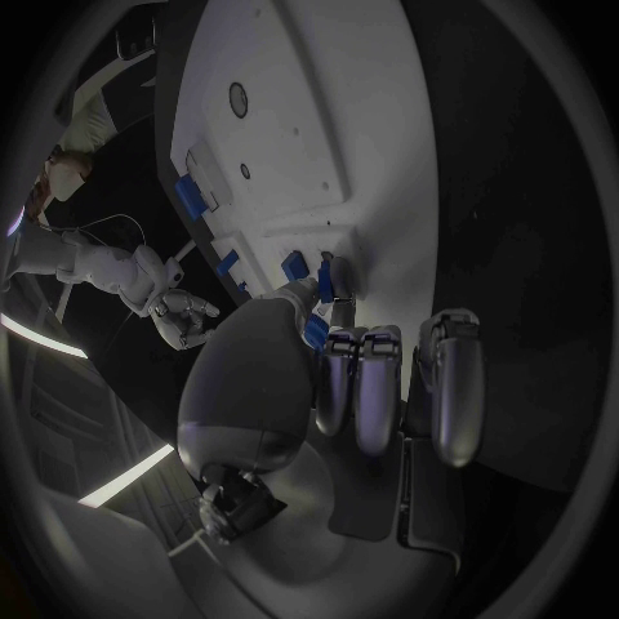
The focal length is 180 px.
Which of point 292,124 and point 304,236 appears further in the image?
point 304,236

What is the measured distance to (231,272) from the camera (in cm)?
35.0

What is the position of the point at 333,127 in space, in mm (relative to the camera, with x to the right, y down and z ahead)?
(11, -79, 73)

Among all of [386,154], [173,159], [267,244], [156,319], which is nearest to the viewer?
[386,154]

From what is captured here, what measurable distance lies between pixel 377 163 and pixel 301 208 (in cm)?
6.1

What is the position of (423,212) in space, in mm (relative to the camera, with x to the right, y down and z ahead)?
(57, -41, 74)

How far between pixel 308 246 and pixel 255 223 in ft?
0.293

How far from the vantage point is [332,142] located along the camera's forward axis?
0.076 meters

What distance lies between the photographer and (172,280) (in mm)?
316

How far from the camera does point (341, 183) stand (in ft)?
0.288

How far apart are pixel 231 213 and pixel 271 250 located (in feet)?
0.292

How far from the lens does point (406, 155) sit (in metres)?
0.062

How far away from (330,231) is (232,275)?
0.299 m

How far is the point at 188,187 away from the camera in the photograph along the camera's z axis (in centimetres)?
20.6

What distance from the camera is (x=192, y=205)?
0.220m

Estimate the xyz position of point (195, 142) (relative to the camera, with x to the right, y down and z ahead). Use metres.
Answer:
(-0.151, -0.175, 0.156)

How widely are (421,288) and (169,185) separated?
2.044 feet

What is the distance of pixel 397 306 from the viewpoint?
12.7 cm

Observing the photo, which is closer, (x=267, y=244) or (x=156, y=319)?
(x=267, y=244)

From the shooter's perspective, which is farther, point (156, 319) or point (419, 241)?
point (156, 319)

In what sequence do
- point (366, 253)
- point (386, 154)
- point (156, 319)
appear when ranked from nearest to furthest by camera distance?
1. point (386, 154)
2. point (366, 253)
3. point (156, 319)

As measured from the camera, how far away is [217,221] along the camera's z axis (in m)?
0.264

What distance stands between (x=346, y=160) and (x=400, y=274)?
67mm
